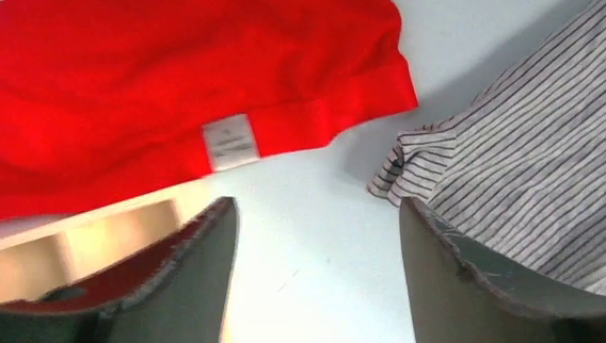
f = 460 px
Operator: For this photo, is the spot at [475, 331] or the spot at [238, 0] closer to the camera? Tell me briefly.
Robot: That's the spot at [475, 331].
Operator: Can you measure the spot at [255, 96] to the spot at [475, 331]? Tell me briefly.
Robot: Roughly 10.1 in.
Operator: How far away does the spot at [477, 141] sit from the point where this was shot? Tell me briefly.
Robot: Around 12.4 in.
Operator: Along the viewing direction, how far away is the spot at [116, 235]? Tell me briefly.
Robot: 13.3 in, roughly.
